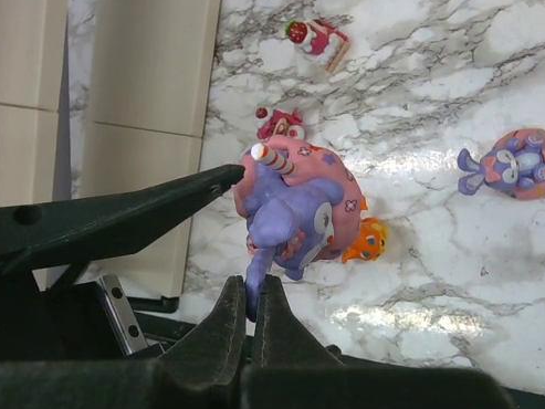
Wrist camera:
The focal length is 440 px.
(1) How far away does the spot at <53, 51> sit from the point where this was shot?
Solution: Roughly 420 mm
(2) How far is the spot at <509, 30> from me, looking through this camera?
Solution: Roughly 403 mm
(3) From where this photo was taken, how far away is the spot at <169, 169>?
Solution: Roughly 615 mm
(4) which is nearer, the spot at <526, 6> or the spot at <8, 242>
Solution: The spot at <8, 242>
